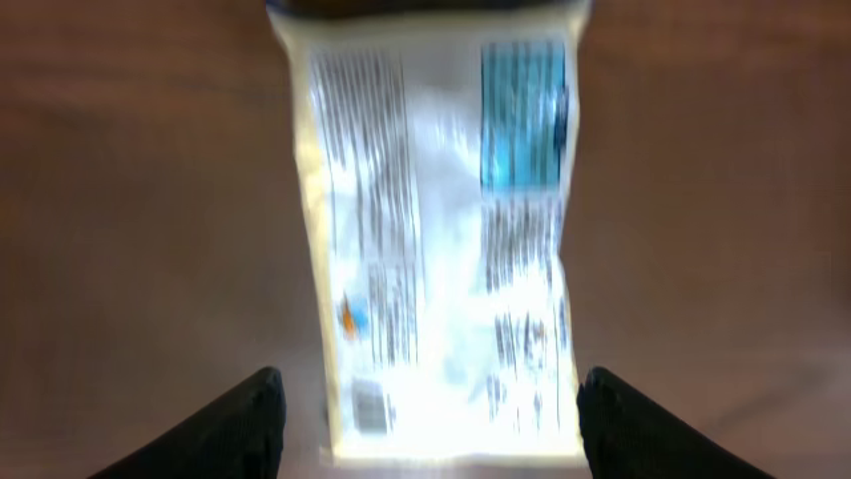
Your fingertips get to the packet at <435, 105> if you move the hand 0.00 meters to the right, 0.05 meters up and 0.10 meters forward.
